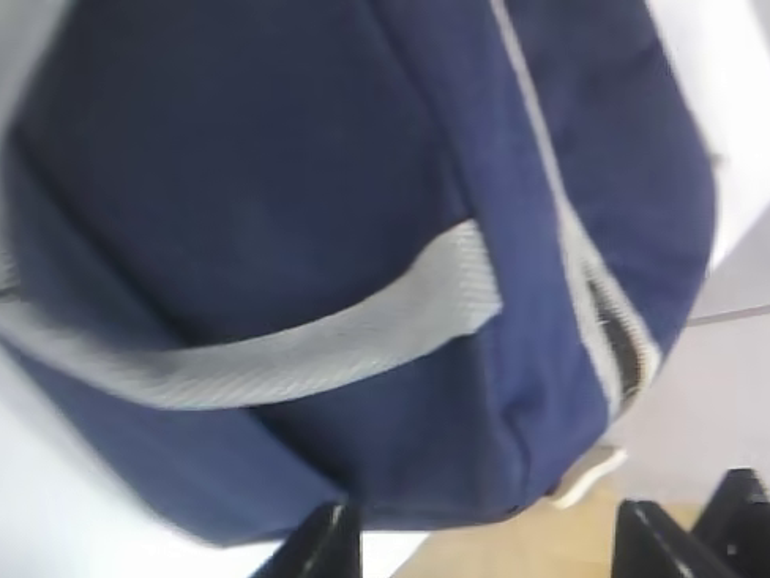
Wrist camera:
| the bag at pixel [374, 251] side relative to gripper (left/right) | left |
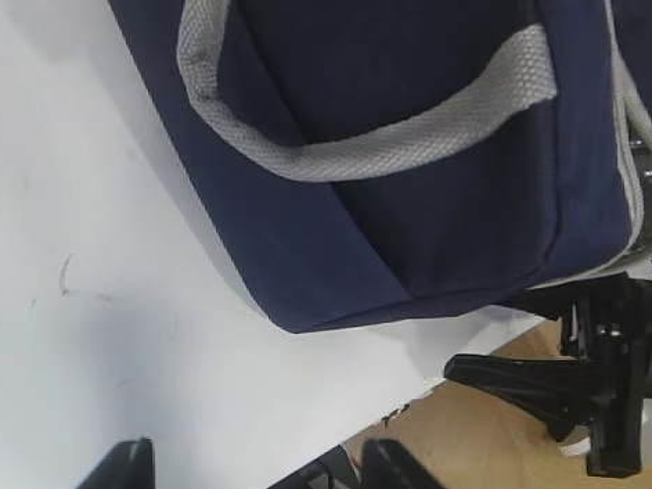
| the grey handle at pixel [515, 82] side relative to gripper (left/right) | right |
